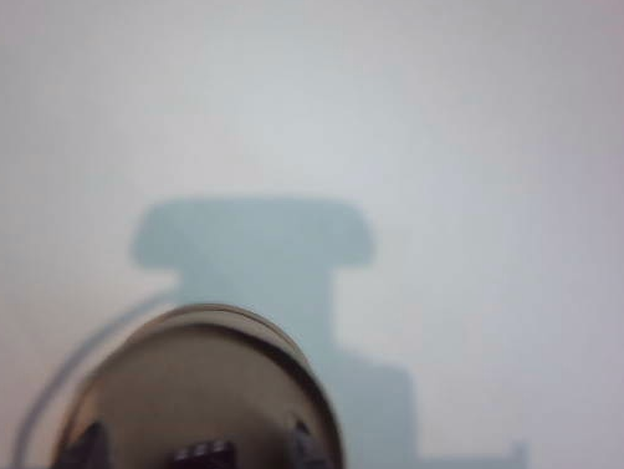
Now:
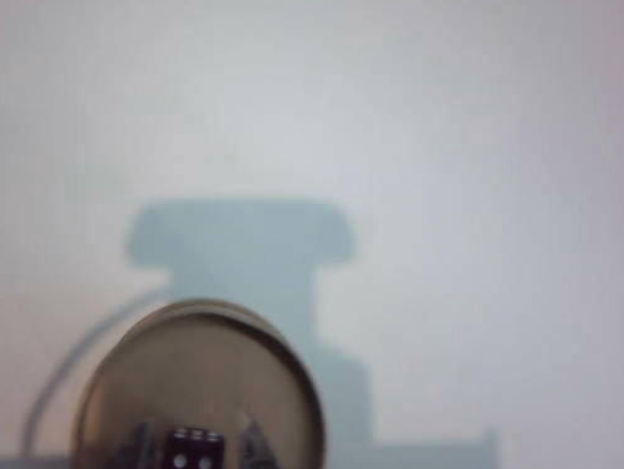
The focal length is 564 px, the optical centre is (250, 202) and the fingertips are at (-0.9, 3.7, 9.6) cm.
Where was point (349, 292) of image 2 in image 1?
[369, 298]
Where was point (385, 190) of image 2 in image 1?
[406, 192]
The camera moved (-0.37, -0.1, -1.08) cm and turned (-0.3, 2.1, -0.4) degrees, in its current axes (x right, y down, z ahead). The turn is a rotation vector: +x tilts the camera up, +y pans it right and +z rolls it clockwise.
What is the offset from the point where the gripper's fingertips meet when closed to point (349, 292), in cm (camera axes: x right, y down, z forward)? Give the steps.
Same point in image 1: (369, 298)
Lens distortion: small
Without the rotation = (369, 298) rotated by (0.3, -2.1, 0.4) degrees = (347, 295)
Parallax in y = 295 - 292 = 3 px, too small to triangulate
Depth by eye ≈ 22.3 cm
Right of the camera = (x - centre x) × depth / focal length = (349 - 250) × 22.3 / 564 = 3.9 cm
Down from the camera = (y - centre y) × depth / focal length = (292 - 202) × 22.3 / 564 = 3.6 cm
Offset = (right, down, depth) - fingertips = (3.9, 3.6, 22.3) - (-0.9, 3.7, 9.6) = (4.8, -0.1, 12.7) cm
Would the fingertips close on that exact spot? no
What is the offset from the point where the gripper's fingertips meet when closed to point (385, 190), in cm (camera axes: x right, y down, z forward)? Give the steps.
Same point in image 1: (406, 192)
Lens distortion: small
Without the rotation = (406, 192) rotated by (0.3, -2.1, 0.4) degrees = (384, 190)
Parallax in x = 384 - 385 = -1 px, too small to triangulate
Depth by eye ≈ 23.4 cm
Right of the camera = (x - centre x) × depth / focal length = (385 - 250) × 23.4 / 564 = 5.6 cm
Down from the camera = (y - centre y) × depth / focal length = (190 - 202) × 23.4 / 564 = -0.5 cm
Offset = (right, down, depth) - fingertips = (5.6, -0.5, 23.4) - (-0.9, 3.7, 9.6) = (6.5, -4.2, 13.8) cm
Would the fingertips close on that exact spot? no
